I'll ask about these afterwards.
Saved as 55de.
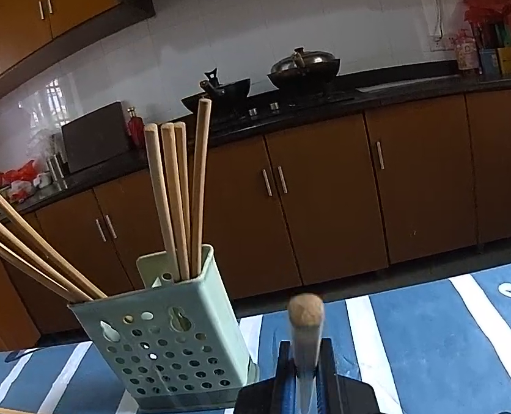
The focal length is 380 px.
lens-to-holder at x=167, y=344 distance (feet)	1.0
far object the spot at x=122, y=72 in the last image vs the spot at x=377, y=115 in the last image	spot at x=122, y=72 in the last image
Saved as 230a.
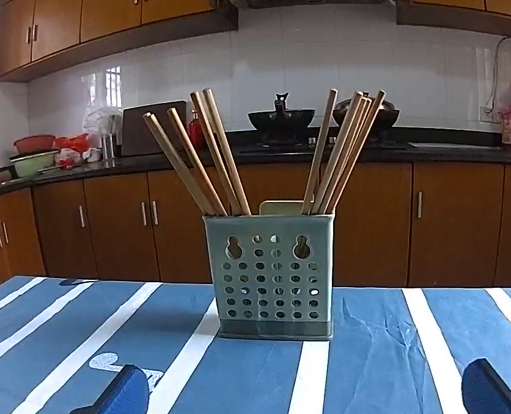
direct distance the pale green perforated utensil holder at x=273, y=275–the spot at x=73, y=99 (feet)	8.1
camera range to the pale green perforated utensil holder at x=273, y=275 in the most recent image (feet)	1.3
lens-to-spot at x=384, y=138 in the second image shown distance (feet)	5.8
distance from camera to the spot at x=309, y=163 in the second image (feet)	5.0
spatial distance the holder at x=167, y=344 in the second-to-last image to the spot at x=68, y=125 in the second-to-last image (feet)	6.8
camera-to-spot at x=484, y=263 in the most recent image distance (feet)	4.7
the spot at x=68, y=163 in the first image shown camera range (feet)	6.7
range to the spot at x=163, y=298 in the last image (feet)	1.7
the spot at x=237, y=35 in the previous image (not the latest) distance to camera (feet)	6.0
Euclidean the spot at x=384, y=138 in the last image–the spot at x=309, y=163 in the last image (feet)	1.7
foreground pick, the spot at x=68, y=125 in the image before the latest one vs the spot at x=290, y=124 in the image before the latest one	spot at x=290, y=124 in the image before the latest one
